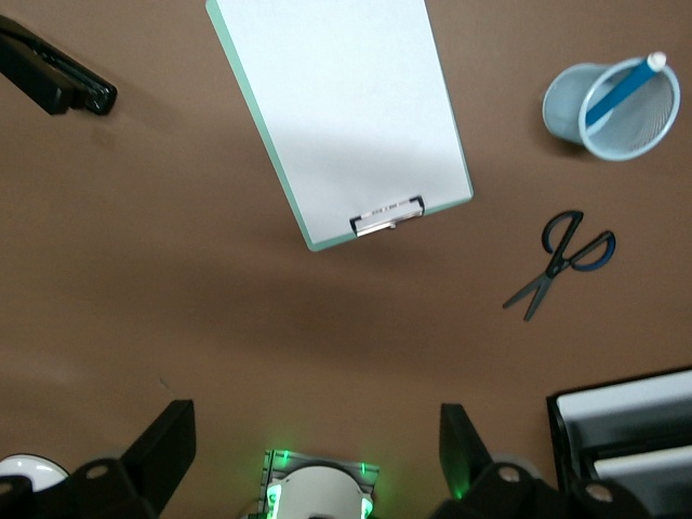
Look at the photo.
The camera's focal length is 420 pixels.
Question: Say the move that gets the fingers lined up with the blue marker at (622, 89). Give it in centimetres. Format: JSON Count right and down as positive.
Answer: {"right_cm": 27.1, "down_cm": -19.4}

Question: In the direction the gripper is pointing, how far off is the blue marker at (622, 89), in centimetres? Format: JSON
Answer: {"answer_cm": 24.8}

